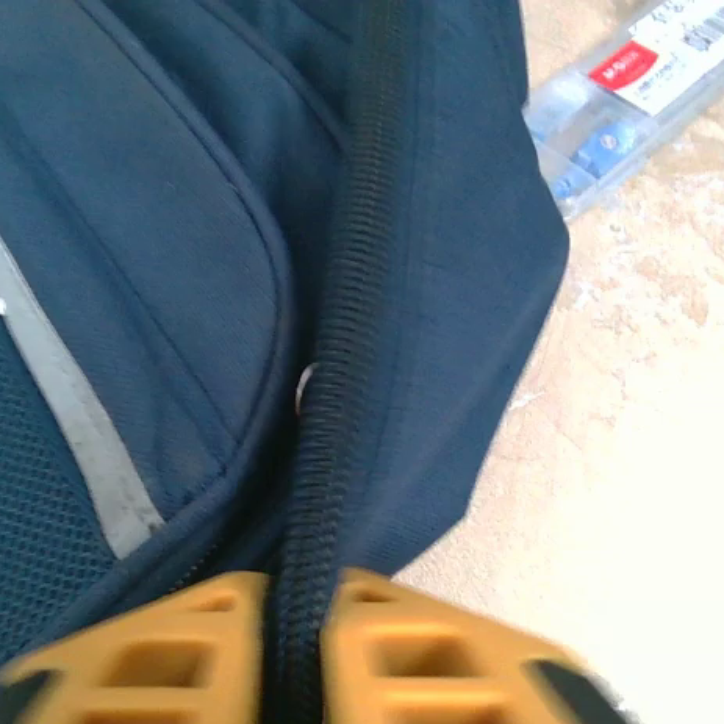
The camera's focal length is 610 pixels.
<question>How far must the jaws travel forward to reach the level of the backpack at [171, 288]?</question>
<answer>About 5.6 centimetres along the axis.</answer>
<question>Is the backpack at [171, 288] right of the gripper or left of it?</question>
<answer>From what I can see, left.</answer>
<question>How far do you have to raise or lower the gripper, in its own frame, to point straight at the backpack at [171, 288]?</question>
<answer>You'd move 3.1 centimetres up.</answer>
